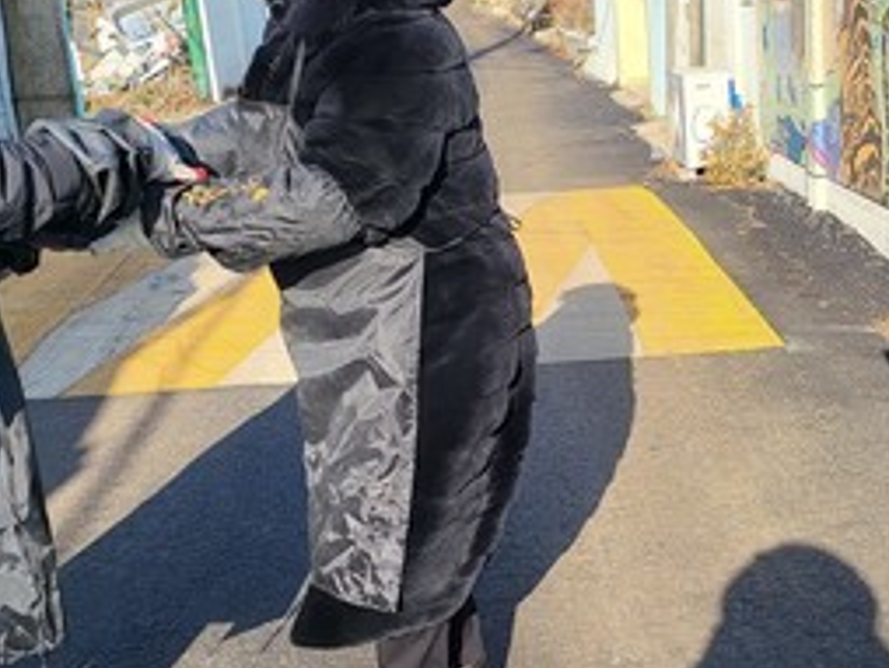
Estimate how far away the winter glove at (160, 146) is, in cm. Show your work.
Endpoints: (127, 115), (197, 183)
Real size ≈ 14.9 cm
Size in pixels = √((197 − 127)² + (183 − 115)²) = 98 px
Focal length ≈ 1460 px
Depth = focal length × real size / size in pixels = 1460 × 14.9 / 98 = 222.0 cm
